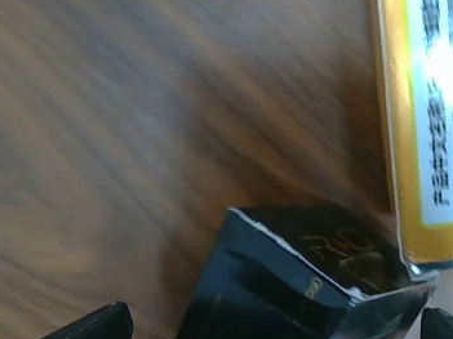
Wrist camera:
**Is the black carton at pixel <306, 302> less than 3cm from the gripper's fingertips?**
No.

